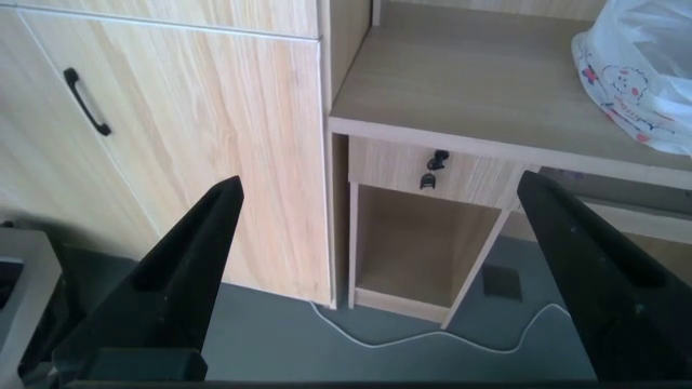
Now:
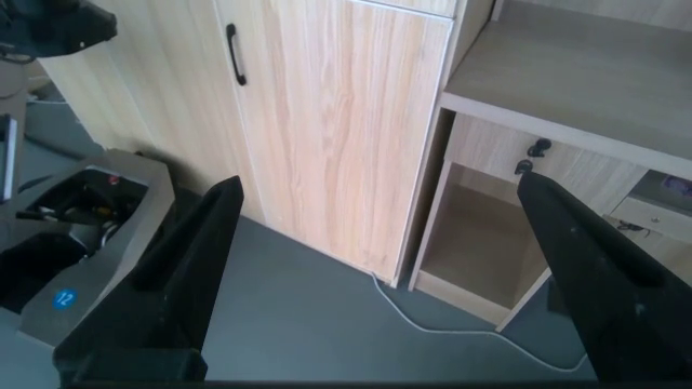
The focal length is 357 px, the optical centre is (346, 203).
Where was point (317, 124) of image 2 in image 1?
[205, 165]
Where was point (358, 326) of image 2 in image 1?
[303, 361]
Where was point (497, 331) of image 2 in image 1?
[442, 328]
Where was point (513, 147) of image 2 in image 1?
[413, 162]
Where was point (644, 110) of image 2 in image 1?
[528, 106]
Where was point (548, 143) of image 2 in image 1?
[446, 153]
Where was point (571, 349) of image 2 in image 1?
[512, 330]
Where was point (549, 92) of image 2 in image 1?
[438, 99]
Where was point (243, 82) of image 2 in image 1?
[107, 131]
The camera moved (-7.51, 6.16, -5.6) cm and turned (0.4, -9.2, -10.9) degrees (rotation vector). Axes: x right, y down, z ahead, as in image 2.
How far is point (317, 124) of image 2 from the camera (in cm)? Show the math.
In image 1: (205, 165)
Lens distortion: small
With the camera's turn undone = (205, 165) rotated by (-0.4, 9.2, 10.9) degrees = (276, 150)
Disparity in x = 276 - 317 = -41 px
Pixels from centre = 276 - 346 = -70 px
Depth = (focal length · move right - pixels from centre · move ahead) / disparity = (357 · (-7.51) - (-70) · (-5.6)) / (-41) = (-2681.07 - 392) / (-41) = -3073.07 / (-41) = 75.0 cm
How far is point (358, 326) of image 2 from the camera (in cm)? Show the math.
In image 1: (303, 361)
Lens distortion: small
With the camera's turn undone = (303, 361) rotated by (-0.4, 9.2, 10.9) degrees = (331, 356)
Disparity in y = 356 - 326 = 30 px
Pixels from centre = 356 - 203 = 153 px
Depth = (focal length · move down - pixels from centre · move ahead) / disparity = (357 · 6.16 - 153 · (-5.6)) / 30 = (2199.12 - (-856.8)) / 30 = 3055.92 / 30 = 101.9 cm
